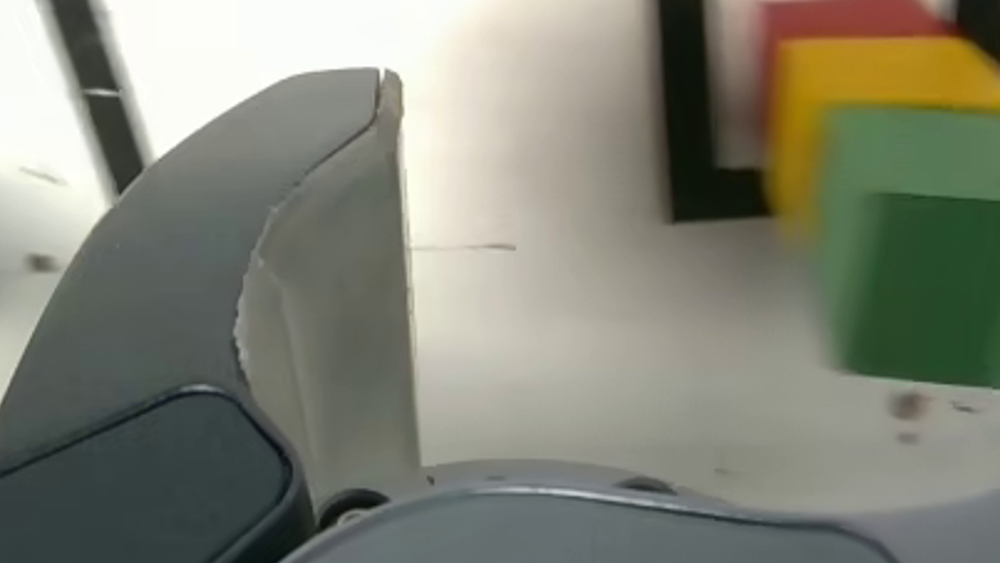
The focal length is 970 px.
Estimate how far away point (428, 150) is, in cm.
31.5
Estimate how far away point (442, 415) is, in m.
0.362
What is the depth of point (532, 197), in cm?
31.6
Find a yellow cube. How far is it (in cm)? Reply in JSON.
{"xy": [889, 70], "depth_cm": 21.6}
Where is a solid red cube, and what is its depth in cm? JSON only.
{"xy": [874, 13], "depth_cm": 25.3}
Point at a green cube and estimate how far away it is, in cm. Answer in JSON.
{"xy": [961, 229], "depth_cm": 17.2}
